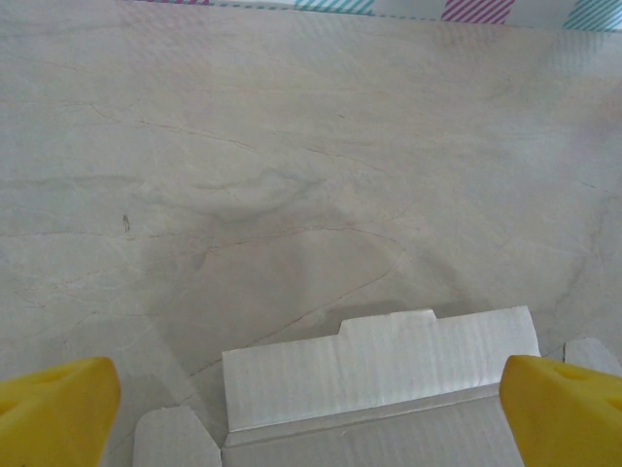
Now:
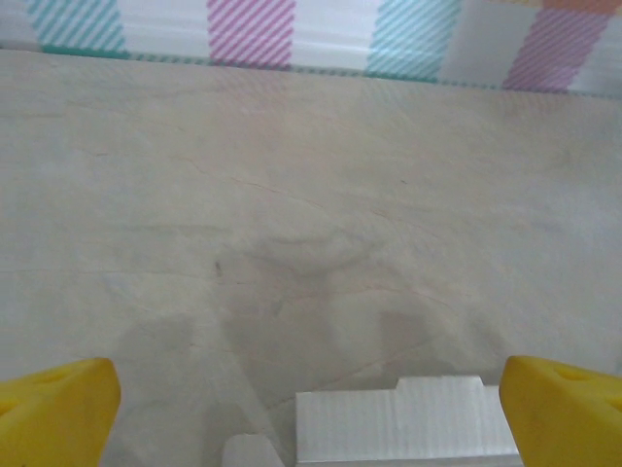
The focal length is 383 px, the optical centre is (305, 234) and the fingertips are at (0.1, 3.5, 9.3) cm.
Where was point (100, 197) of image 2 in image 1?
out of view
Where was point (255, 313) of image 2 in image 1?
[172, 269]
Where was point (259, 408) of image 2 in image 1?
[181, 375]
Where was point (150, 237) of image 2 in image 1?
[37, 193]
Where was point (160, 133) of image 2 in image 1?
[49, 75]
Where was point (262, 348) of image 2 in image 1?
[183, 307]
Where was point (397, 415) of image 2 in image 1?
[342, 363]
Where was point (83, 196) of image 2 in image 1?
out of view
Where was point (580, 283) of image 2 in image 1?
[529, 207]
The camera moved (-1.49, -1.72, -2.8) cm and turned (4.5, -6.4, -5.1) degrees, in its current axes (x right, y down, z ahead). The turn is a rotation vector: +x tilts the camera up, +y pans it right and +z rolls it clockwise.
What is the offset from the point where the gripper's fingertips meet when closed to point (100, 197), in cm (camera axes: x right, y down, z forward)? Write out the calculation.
In image 1: out of view, so can't triangulate
Depth ~ 24.5 cm
Right of the camera = (x - centre x) * depth / focal length = (100 - 305) * 24.5 / 383 = -13.1 cm
Down from the camera = (y - centre y) * depth / focal length = (197 - 234) * 24.5 / 383 = -2.4 cm
From the fingertips = (right, down, depth) - fingertips = (-13.1, -2.4, 24.5) - (0.1, 3.5, 9.3) = (-13.2, -5.9, 15.2) cm
Between the fingers? no
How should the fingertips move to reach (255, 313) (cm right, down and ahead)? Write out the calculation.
In image 1: (172, 269)
Lens distortion: small
Without the rotation = (172, 269) rotated by (-4.5, 6.4, 5.1) degrees = (214, 288)
Parallax in x = 214 - 255 = -41 px
Pixels from centre = 214 - 305 = -91 px
Depth = (focal length * move right - pixels from centre * move ahead) / parallax = (383 * (-1.49) - (-91) * (-2.8)) / (-41) = (-570.67 - 254.8) / (-41) = -825.47 / (-41) = 20.1 cm
Right of the camera = (x - centre x) * depth / focal length = (255 - 305) * 20.1 / 383 = -2.6 cm
Down from the camera = (y - centre y) * depth / focal length = (313 - 234) * 20.1 / 383 = 4.1 cm
From the fingertips = (right, down, depth) - fingertips = (-2.6, 4.1, 20.1) - (0.1, 3.5, 9.3) = (-2.7, 0.6, 10.8) cm
Between the fingers? no
